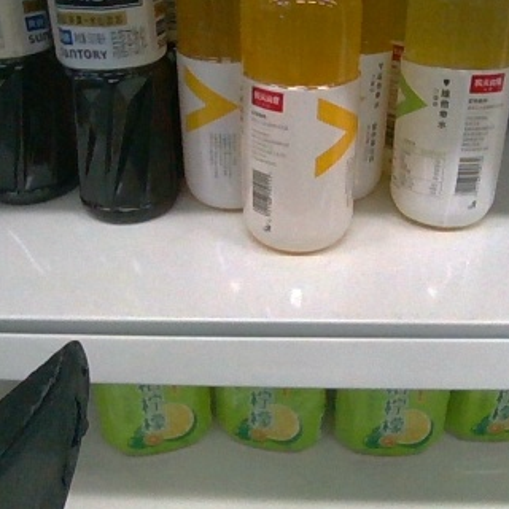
From the viewpoint of this photo, the bottle at (457,81) is 352 mm away.
Lining my fingers up with the bottle at (457,81) takes a sideways move of 79 mm right.
